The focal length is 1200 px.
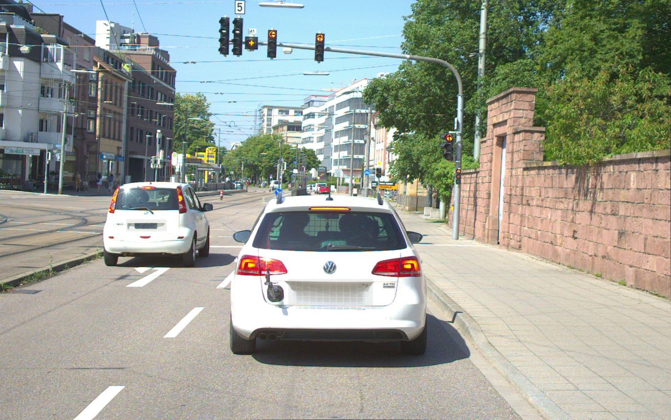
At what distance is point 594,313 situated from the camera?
1390 cm

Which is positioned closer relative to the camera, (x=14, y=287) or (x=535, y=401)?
(x=535, y=401)

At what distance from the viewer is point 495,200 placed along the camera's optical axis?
109 ft

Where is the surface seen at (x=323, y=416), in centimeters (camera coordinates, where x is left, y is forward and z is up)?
(7, 810, -141)

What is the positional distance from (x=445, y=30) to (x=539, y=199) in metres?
21.4

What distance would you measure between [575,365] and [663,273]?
644cm

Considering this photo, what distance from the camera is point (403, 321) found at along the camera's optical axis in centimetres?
962

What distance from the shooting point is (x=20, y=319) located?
1367 centimetres

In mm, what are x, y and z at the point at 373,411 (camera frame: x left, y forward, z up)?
(-278, 8269, -1406)

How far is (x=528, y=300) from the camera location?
50.9 ft

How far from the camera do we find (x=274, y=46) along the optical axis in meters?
35.2

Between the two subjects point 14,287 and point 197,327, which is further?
point 14,287

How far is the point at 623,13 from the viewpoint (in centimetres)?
3633

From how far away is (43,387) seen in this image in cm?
912

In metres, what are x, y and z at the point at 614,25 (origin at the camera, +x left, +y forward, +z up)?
(-8.17, 34.74, 5.20)

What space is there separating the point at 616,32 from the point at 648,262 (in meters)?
19.5

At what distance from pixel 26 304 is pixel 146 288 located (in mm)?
2682

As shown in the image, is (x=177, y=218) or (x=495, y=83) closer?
(x=177, y=218)

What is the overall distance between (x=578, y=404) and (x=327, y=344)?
2.16 metres

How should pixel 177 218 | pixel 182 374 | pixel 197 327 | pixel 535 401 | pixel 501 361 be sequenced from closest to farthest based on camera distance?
pixel 535 401 < pixel 182 374 < pixel 501 361 < pixel 197 327 < pixel 177 218

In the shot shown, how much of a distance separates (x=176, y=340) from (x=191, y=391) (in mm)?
3058

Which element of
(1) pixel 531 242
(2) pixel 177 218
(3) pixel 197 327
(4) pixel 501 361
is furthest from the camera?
(1) pixel 531 242

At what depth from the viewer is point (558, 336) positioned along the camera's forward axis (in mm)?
12215
